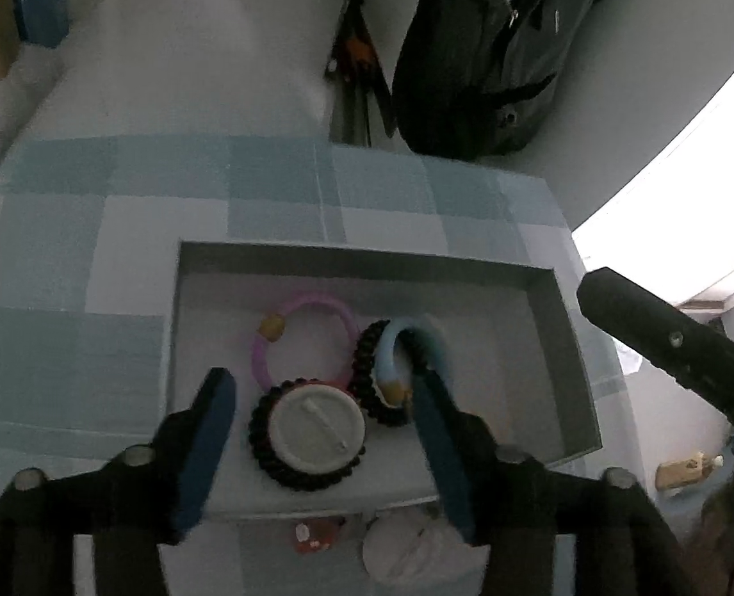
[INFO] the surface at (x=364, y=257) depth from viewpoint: 16.0 cm
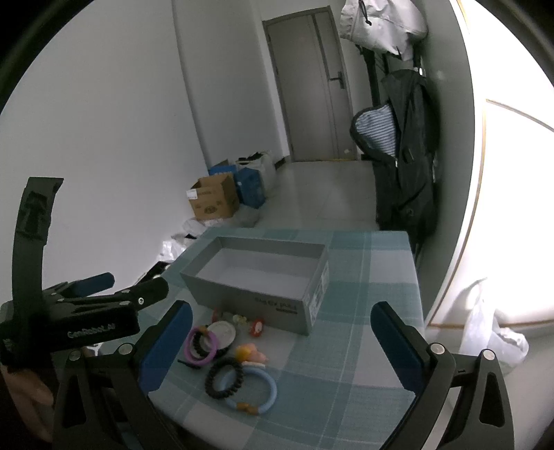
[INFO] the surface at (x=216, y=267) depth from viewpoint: 33.9 cm
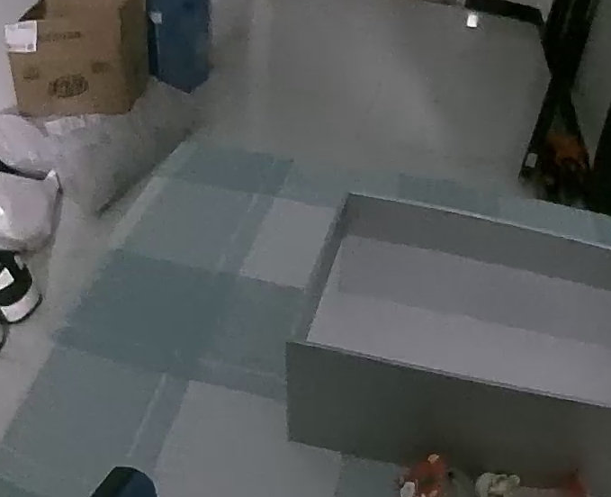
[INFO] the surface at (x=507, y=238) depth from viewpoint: 24.6 cm
